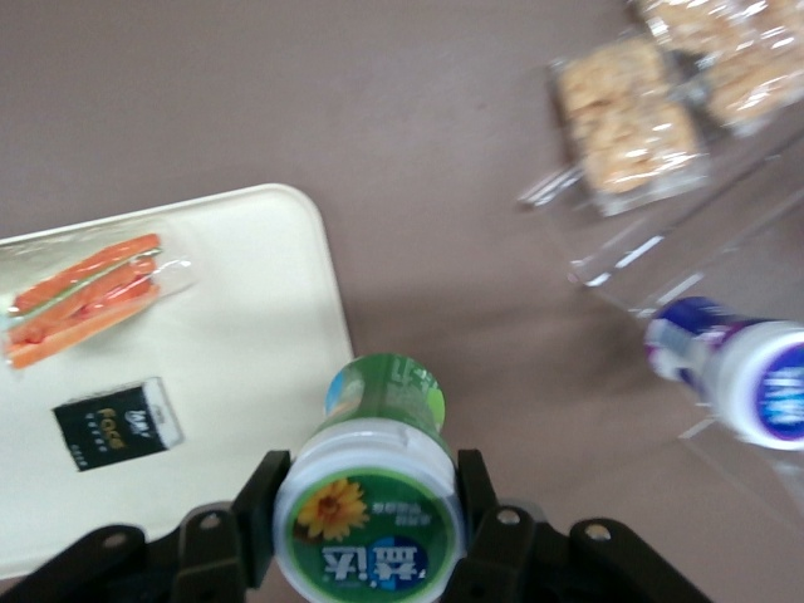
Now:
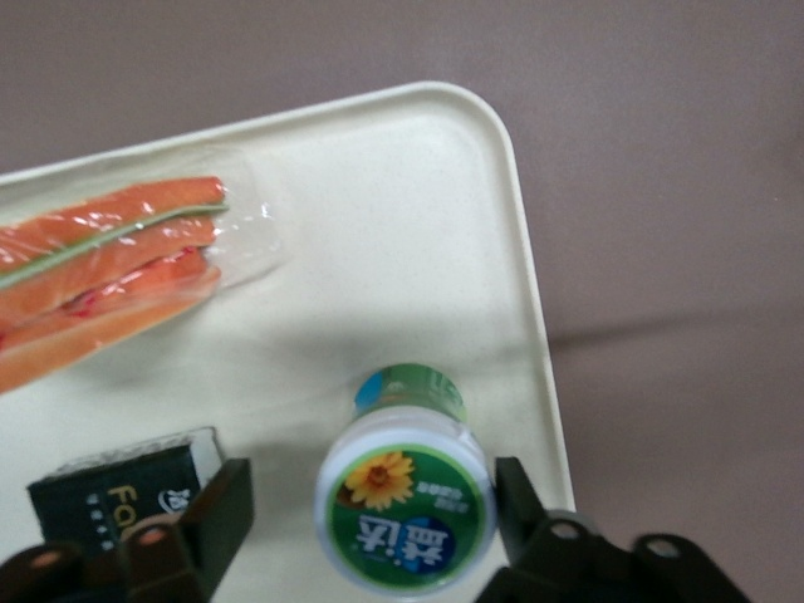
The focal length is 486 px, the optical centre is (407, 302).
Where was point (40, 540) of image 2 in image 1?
[59, 444]
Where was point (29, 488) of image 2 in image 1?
[53, 410]
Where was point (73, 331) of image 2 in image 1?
[77, 326]
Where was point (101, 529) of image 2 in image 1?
[94, 432]
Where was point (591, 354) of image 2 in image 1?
[377, 335]
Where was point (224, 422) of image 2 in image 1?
[165, 374]
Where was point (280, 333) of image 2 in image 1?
[196, 323]
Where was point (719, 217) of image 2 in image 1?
[448, 257]
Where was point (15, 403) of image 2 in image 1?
[40, 363]
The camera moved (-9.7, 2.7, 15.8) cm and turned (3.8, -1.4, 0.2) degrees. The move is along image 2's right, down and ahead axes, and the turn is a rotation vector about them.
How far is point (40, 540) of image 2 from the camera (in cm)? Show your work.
Same point in image 1: (59, 444)
Lens distortion: small
Corrected for the turn = (59, 444) rotated by (-3.8, 1.4, -0.2) degrees = (70, 478)
Parallax in y = 478 - 540 = -62 px
Pixels from centre = 478 - 302 = 176 px
Depth = (focal length · move down - pixels from centre · move ahead) / parallax = (486 · 2.7 - 176 · 15.8) / (-62) = (1312.2 - 2780.8) / (-62) = -1468.6 / (-62) = 23.7 cm
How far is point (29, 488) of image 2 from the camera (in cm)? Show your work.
Same point in image 1: (53, 410)
Lens distortion: small
Corrected for the turn = (53, 410) rotated by (-3.8, 1.4, -0.2) degrees = (65, 443)
Parallax in y = 443 - 488 = -45 px
Pixels from centre = 443 - 302 = 141 px
Depth = (focal length · move down - pixels from centre · move ahead) / parallax = (486 · 2.7 - 141 · 15.8) / (-45) = (1312.2 - 2227.8) / (-45) = -915.6 / (-45) = 20.3 cm
